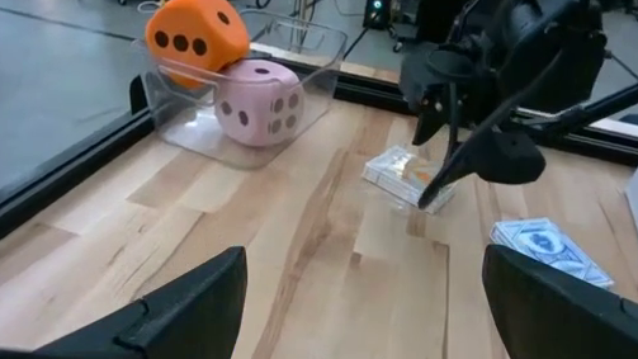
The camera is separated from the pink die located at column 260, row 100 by 17 in.
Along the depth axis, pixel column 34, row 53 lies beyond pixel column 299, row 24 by 86 in.
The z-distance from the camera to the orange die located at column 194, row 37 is 17 in.
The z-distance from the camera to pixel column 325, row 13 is 164 in.
